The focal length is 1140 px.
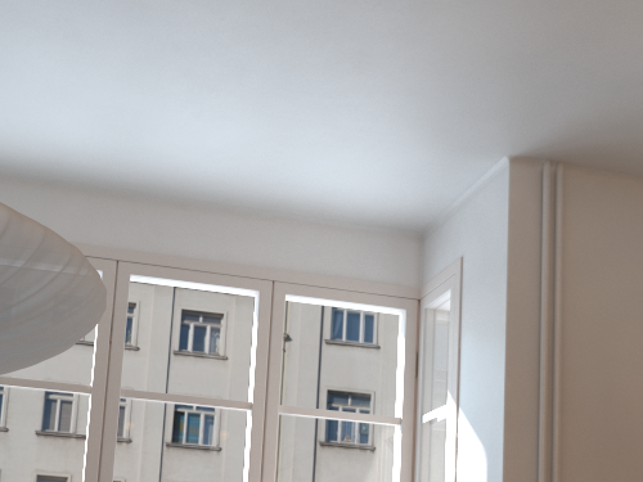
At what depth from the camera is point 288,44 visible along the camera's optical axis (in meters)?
3.77

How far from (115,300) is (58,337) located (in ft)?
8.30

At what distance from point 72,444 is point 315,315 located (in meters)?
14.2

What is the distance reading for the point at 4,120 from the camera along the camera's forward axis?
4420 mm

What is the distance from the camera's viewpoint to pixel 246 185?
4.91 metres

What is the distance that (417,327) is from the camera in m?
5.23

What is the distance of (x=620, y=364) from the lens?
4.36 m

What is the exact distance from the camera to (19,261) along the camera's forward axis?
6.68 ft

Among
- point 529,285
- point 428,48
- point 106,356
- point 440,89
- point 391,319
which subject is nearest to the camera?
point 428,48

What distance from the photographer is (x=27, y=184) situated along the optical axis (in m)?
4.94

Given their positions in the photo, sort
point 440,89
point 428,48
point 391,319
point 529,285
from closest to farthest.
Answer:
point 428,48, point 440,89, point 529,285, point 391,319

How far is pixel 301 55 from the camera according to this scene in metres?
3.84

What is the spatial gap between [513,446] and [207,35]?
5.92 feet

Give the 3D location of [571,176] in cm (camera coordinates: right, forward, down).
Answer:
(98, 456, -25)

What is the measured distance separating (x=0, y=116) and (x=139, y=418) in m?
55.3

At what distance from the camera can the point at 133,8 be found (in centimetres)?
362

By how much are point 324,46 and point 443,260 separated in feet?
5.09

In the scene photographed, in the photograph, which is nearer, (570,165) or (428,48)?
(428,48)

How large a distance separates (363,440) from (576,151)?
51.4 meters

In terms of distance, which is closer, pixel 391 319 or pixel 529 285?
pixel 529 285

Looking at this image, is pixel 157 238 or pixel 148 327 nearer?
pixel 157 238

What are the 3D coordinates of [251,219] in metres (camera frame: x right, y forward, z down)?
(-0.31, 5.17, -0.09)

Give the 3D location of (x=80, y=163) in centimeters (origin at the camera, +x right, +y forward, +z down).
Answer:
(-99, 478, -31)
